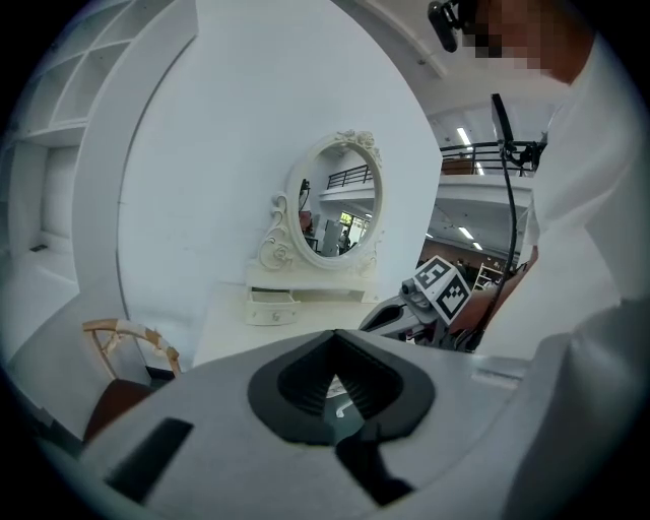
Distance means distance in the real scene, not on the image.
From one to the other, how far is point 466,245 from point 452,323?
6.023m

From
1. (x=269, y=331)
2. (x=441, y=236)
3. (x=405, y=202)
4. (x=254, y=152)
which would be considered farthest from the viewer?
(x=441, y=236)

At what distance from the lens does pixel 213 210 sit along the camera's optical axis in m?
0.536

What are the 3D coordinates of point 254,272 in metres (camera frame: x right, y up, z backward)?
(-0.321, -0.058, -0.614)

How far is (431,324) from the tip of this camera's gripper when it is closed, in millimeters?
183

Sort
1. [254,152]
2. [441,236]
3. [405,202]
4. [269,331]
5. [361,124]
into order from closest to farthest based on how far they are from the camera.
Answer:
[269,331], [254,152], [361,124], [405,202], [441,236]

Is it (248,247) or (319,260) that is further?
(319,260)

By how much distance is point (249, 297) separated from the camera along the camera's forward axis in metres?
0.510

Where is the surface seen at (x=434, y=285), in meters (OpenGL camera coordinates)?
(0.157, -0.040, -0.203)

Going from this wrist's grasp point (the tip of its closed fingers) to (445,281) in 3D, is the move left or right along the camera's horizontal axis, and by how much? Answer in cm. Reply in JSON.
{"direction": "right", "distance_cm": 15.9}

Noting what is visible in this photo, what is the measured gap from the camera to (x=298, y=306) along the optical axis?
21.06 inches

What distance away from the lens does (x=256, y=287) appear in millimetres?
553

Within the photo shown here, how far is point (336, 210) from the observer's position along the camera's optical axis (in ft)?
2.709

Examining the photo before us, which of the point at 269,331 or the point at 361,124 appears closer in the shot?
the point at 269,331

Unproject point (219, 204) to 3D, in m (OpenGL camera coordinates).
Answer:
(-0.458, 0.228, -0.540)

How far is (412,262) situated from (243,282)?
1.338 meters

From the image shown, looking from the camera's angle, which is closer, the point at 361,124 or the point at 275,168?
the point at 275,168

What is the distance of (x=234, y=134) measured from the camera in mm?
474

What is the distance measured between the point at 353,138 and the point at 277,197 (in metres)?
0.503

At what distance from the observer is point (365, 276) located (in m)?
0.981

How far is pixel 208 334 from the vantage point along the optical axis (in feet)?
1.107

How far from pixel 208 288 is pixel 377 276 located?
1026 mm

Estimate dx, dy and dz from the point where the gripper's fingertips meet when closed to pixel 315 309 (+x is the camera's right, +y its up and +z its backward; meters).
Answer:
(-0.074, -0.180, -0.579)

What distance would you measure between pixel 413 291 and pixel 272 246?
559mm

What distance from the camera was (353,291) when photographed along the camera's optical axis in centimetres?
92.1

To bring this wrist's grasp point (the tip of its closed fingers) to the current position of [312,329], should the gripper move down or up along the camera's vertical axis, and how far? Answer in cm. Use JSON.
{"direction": "down", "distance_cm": 21.1}

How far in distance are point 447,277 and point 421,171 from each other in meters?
1.310
